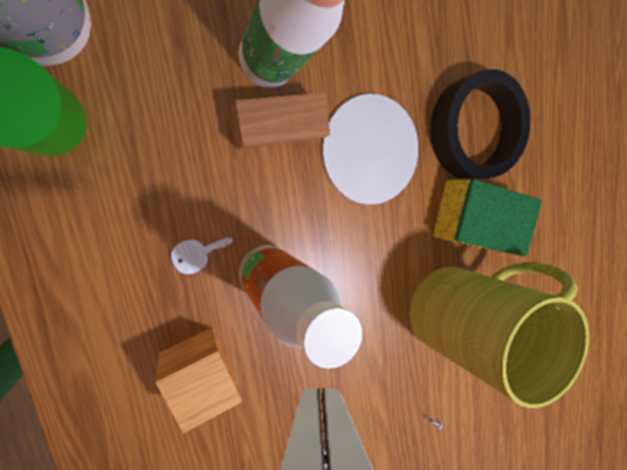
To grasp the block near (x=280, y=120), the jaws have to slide left.
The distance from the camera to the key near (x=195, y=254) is 11.1 inches.
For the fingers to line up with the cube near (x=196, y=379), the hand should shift 3.2 inches left.
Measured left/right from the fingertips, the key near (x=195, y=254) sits 3.5 inches left.
